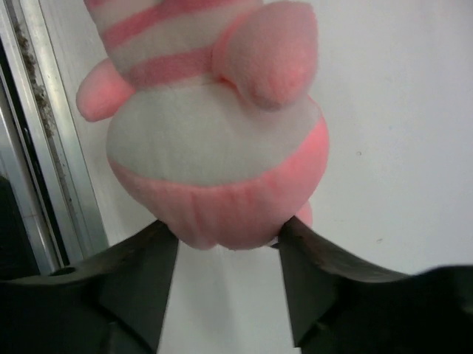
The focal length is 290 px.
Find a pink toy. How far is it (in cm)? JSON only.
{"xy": [217, 138], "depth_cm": 9.7}
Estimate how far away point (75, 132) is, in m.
0.217
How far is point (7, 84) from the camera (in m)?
0.206
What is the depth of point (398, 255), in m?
0.300
